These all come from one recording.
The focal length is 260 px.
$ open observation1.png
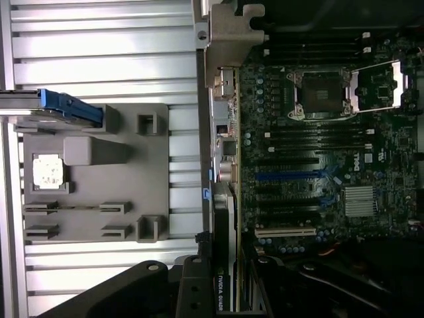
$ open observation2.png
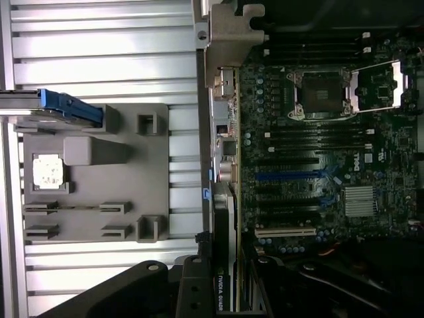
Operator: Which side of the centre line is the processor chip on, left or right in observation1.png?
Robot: left
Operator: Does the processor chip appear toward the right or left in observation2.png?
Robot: left
